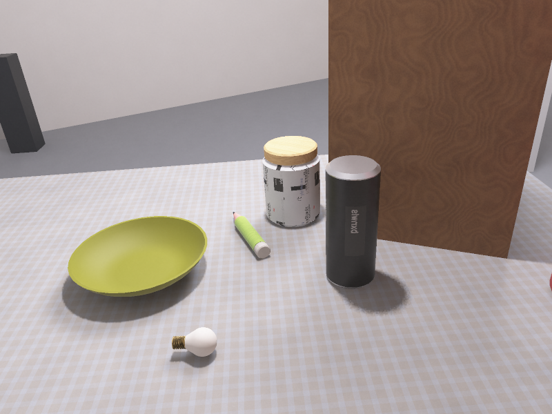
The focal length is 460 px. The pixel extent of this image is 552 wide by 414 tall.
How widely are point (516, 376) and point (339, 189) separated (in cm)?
21.5

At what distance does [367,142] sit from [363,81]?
0.07 meters

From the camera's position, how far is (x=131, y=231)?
57.8cm

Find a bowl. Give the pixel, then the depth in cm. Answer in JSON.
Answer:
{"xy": [138, 256], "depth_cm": 55.6}

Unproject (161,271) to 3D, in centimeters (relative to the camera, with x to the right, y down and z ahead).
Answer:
(-13.1, 7.4, 52.6)

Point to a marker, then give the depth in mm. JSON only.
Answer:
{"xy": [251, 236], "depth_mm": 558}

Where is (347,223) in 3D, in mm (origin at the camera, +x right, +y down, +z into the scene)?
(69, 16, 444)

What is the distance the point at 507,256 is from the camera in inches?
20.29

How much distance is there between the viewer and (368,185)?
426 millimetres

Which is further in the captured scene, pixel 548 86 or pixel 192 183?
pixel 548 86

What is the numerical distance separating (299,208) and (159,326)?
228mm

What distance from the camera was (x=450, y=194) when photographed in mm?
506

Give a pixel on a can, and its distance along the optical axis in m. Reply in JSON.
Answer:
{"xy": [352, 220], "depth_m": 0.441}

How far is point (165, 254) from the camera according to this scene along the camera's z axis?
555 millimetres

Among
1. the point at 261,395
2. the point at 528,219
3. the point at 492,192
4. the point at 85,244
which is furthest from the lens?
the point at 528,219

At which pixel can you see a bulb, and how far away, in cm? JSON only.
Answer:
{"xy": [196, 341], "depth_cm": 40.1}

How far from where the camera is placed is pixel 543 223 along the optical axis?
576 mm

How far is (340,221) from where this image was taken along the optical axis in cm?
44.6

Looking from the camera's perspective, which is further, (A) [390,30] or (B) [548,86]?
(B) [548,86]

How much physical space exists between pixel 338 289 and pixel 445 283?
0.11 meters

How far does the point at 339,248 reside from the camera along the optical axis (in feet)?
1.51
